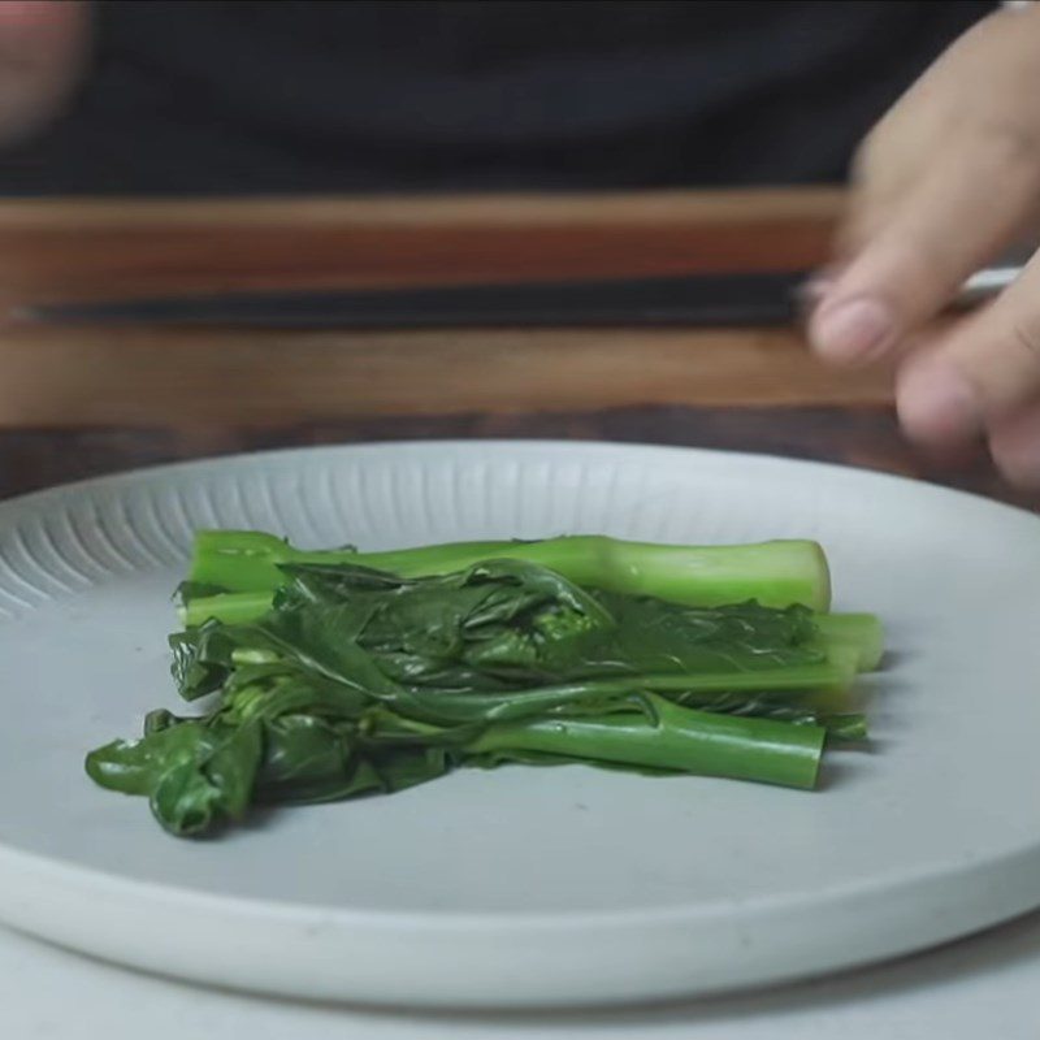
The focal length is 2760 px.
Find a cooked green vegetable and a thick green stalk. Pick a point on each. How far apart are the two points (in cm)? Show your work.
Cooked green vegetable: at (489, 668), depth ≈ 47.9 cm
Thick green stalk: at (564, 557), depth ≈ 51.9 cm
Difference across the image ≈ 2.3 cm
Depth difference = 51.9 - 47.9 = 4.0 cm
Straight-line distance = sqrt(difference across the image^2 + depth difference^2) = sqrt(2.3^2 + 4.0^2) = 4.6 cm
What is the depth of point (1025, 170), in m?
0.584
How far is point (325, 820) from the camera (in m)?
0.441
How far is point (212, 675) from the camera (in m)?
0.486
